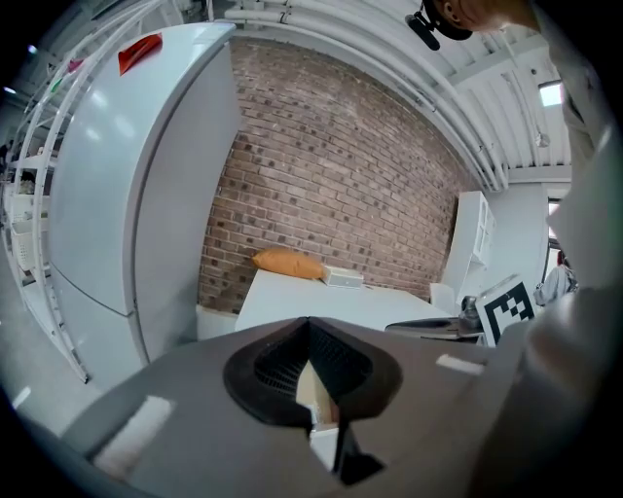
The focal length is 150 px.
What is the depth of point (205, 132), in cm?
37.8
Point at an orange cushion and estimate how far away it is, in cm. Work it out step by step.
Location: (279, 260)
Edges: (256, 254), (322, 270)
Apparent size = sqrt((322 - 256)**2 + (270 - 254)**2) = 68 px
Physical size ~ 34.5 cm
Distance = focal length * physical size / apparent size = 150 * 34.5 / 68 = 76.1 cm
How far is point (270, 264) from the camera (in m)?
0.702
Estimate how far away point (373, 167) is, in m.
0.951
